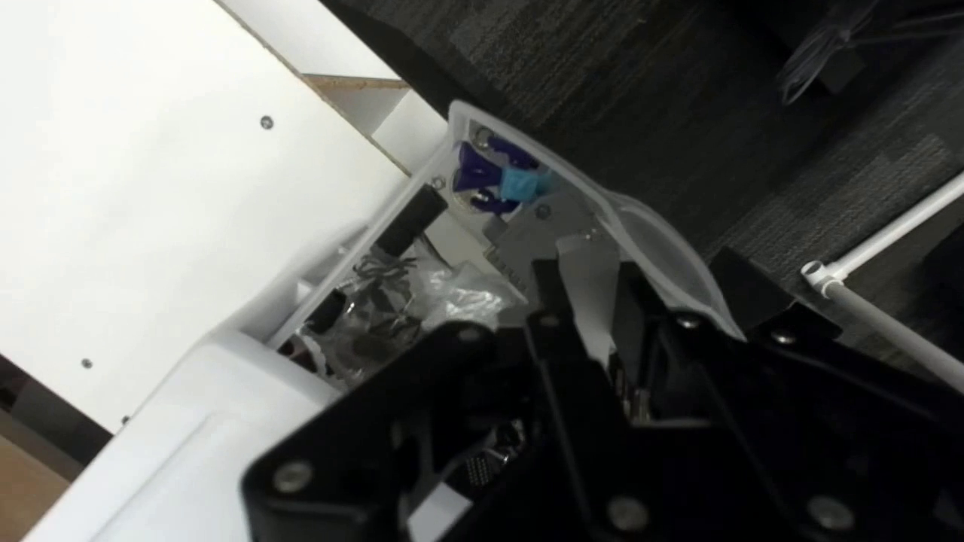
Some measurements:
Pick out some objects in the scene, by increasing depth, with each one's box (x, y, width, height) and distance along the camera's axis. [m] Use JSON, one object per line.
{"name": "white plastic container", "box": [269, 101, 476, 246], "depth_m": 0.179}
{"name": "purple plastic clamp", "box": [488, 136, 51, 33], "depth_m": 0.199}
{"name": "purple plastic clamp", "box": [453, 142, 49, 49], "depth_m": 0.202}
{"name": "purple plastic clamp", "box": [470, 188, 49, 27], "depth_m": 0.207}
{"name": "clear plastic bag", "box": [412, 242, 111, 88], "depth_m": 0.220}
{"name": "clear plastic bag", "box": [316, 248, 104, 137], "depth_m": 0.221}
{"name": "white pipe", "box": [822, 280, 142, 114], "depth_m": 0.801}
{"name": "white pipe", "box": [826, 172, 138, 109], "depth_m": 1.024}

